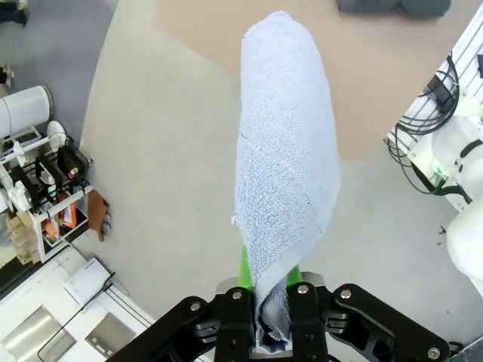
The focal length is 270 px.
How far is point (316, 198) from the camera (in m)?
0.13
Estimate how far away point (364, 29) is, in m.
0.41
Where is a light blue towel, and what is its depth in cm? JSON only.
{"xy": [283, 167], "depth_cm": 13.7}
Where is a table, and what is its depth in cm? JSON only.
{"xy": [392, 68], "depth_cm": 42.2}
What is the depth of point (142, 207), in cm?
220.3
